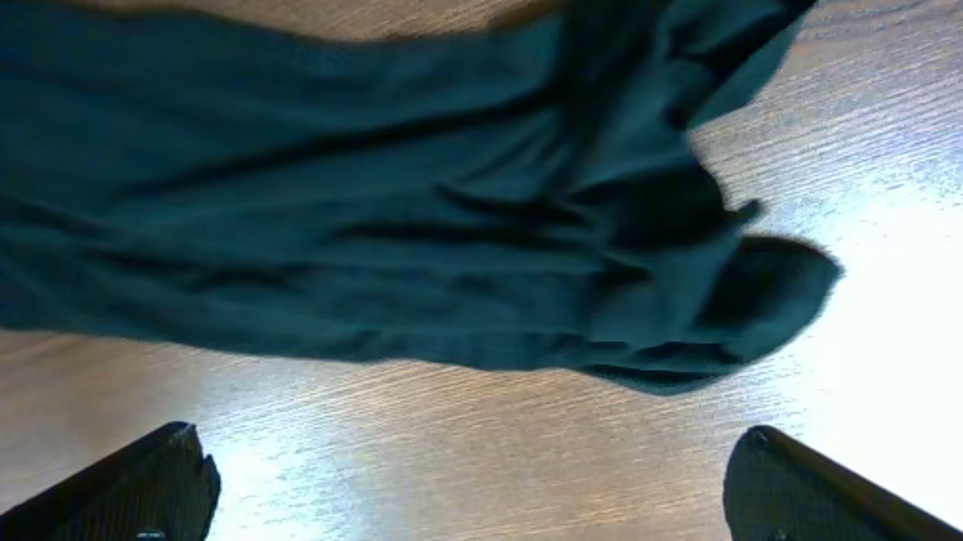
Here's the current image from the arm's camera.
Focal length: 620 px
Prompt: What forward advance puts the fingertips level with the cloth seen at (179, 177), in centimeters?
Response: 20.1 centimeters.

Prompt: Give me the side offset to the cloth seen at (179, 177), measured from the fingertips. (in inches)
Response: Left by 5.2 inches.

